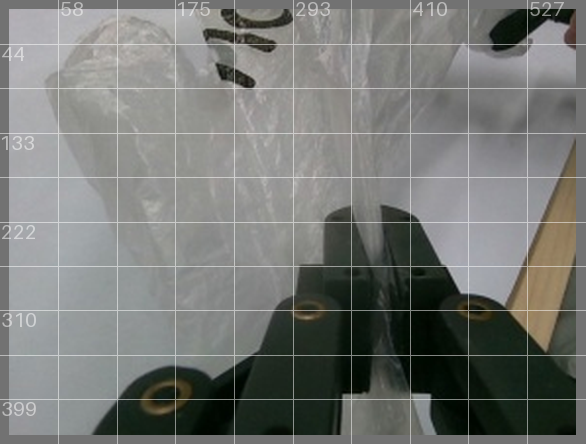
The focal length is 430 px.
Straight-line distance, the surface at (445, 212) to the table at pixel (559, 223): 8.5cm.
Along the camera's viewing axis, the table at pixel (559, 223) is 26.0cm out.
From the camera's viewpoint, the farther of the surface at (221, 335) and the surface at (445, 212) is the surface at (445, 212).
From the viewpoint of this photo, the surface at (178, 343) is 17.7cm away.
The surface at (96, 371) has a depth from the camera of 16.7cm.
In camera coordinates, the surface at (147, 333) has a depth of 17.9cm.
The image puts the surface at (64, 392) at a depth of 16.1cm.
